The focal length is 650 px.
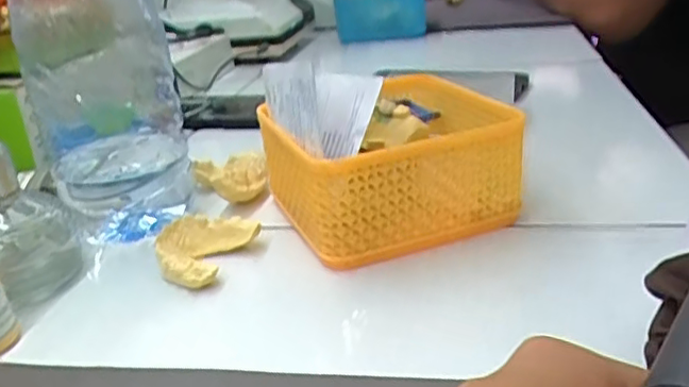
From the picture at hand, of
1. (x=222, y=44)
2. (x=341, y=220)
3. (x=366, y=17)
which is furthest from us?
(x=366, y=17)

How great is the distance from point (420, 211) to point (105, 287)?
19.5 centimetres

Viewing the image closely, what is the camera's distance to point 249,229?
0.37m

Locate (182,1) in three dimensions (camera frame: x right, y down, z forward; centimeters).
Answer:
(-22.7, -26.9, 90.8)

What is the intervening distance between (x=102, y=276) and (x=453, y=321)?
0.21 m

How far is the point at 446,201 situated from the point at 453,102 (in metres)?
0.10

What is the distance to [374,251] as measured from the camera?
351 mm

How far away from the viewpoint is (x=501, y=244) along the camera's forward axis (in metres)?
0.36

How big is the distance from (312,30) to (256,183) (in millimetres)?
603

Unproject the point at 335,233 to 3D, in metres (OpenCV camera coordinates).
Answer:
(-0.005, 0.021, 0.342)

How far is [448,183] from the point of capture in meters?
0.35

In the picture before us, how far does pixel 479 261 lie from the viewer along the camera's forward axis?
355mm

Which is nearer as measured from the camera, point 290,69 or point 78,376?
point 78,376

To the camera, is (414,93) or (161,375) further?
(414,93)

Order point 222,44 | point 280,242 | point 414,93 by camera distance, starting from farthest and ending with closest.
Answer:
point 222,44
point 414,93
point 280,242

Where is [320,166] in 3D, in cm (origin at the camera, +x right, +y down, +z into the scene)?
(-1.2, -1.4, 32.8)

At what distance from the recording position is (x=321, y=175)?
33.0cm

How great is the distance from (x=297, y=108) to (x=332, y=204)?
0.06m

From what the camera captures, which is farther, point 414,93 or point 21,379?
point 414,93

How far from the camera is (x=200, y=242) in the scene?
1.250 feet

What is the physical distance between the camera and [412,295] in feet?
1.14

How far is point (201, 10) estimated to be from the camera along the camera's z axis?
2.934 ft

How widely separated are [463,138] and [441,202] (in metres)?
0.04
